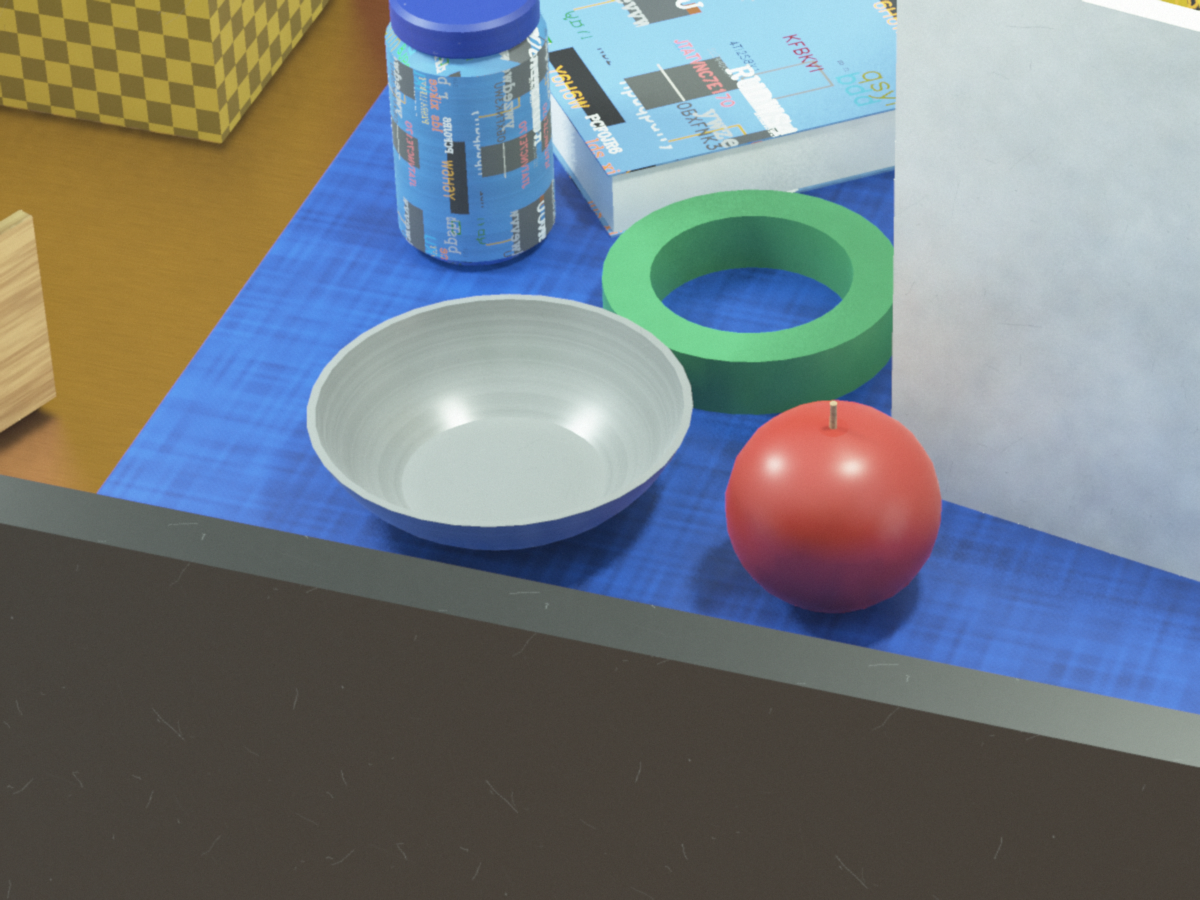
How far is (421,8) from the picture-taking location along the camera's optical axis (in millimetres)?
1599

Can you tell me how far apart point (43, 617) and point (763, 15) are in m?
0.61

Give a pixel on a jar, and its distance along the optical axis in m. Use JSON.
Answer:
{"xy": [471, 127], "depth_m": 1.612}

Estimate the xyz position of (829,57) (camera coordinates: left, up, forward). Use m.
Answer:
(-0.091, 0.156, 1.714)

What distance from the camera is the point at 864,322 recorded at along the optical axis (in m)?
1.58

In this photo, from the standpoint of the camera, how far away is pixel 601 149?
5.466 feet

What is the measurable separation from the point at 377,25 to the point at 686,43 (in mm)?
1759

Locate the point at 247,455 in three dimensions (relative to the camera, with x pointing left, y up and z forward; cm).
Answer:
(12.8, -0.2, 156.6)

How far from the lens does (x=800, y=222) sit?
64.23 inches

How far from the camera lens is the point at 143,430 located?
1.58m

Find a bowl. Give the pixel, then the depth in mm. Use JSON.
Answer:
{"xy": [500, 419], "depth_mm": 1572}

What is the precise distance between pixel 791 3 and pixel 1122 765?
692 mm

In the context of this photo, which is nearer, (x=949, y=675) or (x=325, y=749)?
(x=949, y=675)

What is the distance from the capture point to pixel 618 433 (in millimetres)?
1554

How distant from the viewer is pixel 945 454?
152.1 centimetres

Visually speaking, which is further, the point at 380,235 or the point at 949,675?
the point at 380,235

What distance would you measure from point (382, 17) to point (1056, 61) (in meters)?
2.11

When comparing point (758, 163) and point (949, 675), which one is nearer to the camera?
point (949, 675)

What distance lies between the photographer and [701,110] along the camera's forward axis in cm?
168.6
